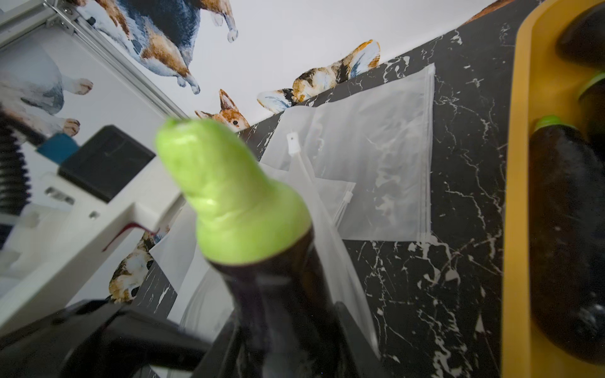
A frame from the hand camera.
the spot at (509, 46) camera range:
9.9 in
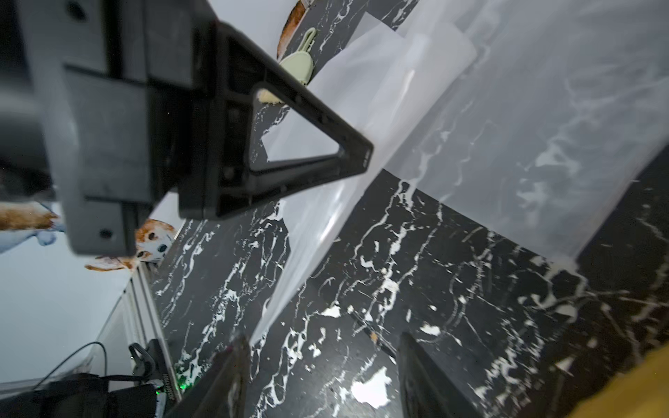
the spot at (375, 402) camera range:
8.1 in
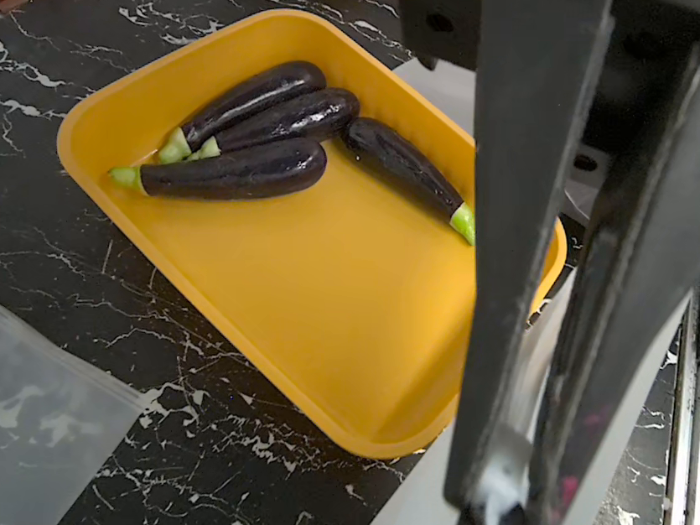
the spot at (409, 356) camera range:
18.2 in
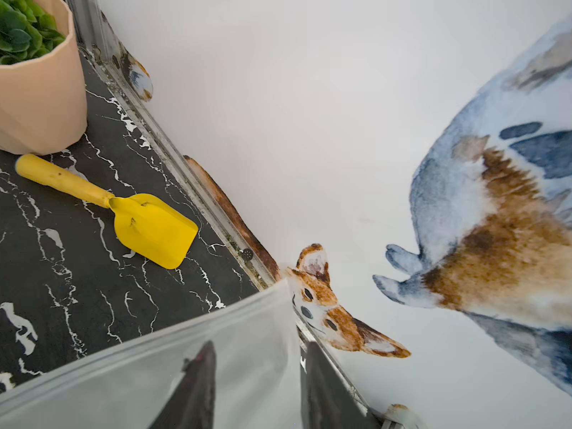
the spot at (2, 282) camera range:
7.9 in
